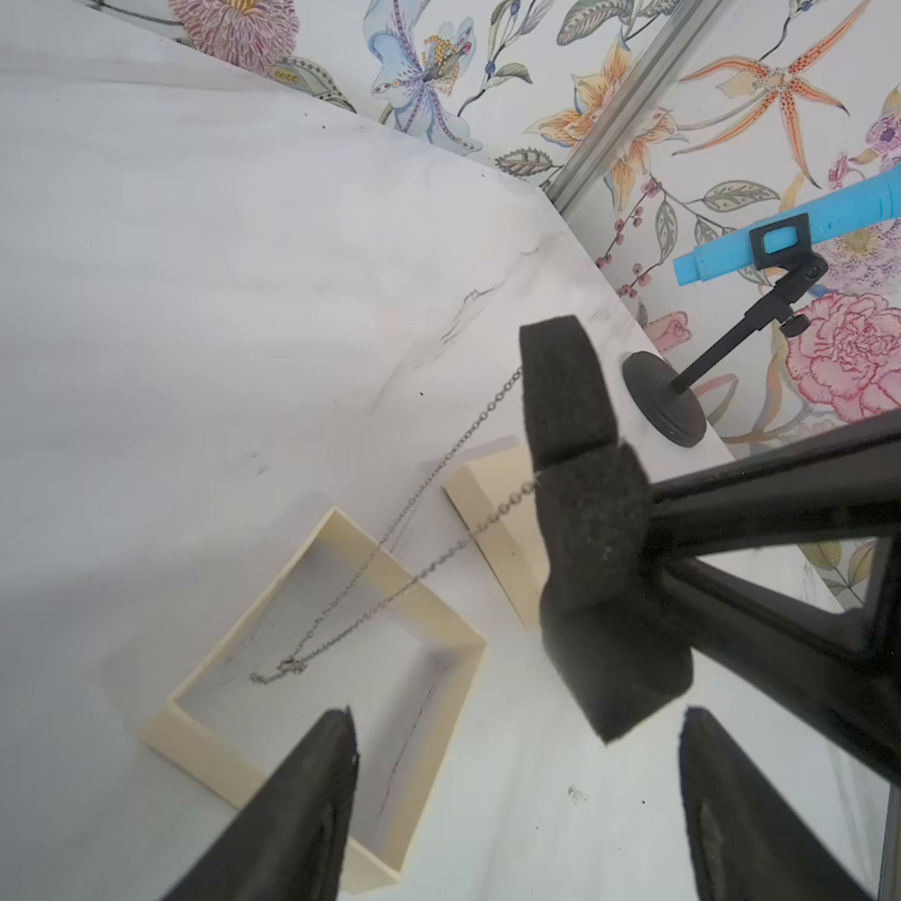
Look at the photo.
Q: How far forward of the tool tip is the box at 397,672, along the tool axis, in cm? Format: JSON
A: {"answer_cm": 9.7}
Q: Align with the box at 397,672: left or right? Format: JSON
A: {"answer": "left"}
